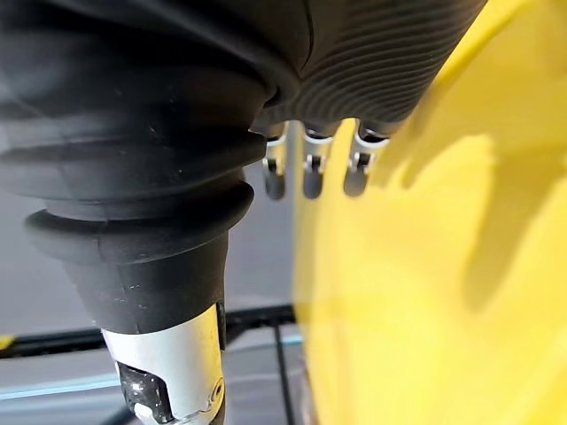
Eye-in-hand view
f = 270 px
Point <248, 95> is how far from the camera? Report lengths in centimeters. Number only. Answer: 5.7
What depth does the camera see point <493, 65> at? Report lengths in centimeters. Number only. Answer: 9.4
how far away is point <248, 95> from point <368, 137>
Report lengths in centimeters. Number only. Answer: 8.2
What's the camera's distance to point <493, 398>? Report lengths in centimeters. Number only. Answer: 11.6
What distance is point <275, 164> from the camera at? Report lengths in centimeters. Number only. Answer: 16.2
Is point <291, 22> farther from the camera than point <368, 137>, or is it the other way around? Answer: point <368, 137>
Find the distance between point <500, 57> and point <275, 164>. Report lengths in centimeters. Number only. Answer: 10.8
